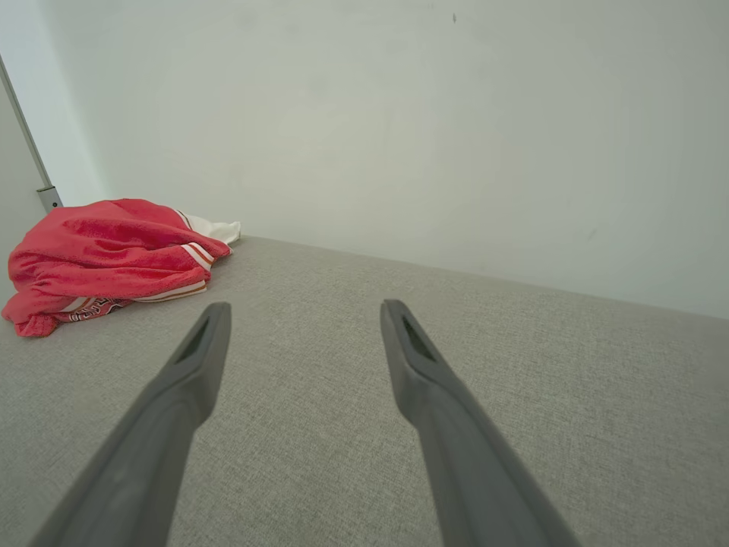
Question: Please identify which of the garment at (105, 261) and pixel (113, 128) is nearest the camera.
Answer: the garment at (105, 261)

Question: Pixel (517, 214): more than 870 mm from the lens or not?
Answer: no

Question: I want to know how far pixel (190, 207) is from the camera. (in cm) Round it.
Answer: 83 cm

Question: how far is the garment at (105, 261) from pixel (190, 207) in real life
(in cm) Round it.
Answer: 53 cm

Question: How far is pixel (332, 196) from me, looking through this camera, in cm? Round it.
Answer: 65 cm

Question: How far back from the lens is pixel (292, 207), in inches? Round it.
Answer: 27 in

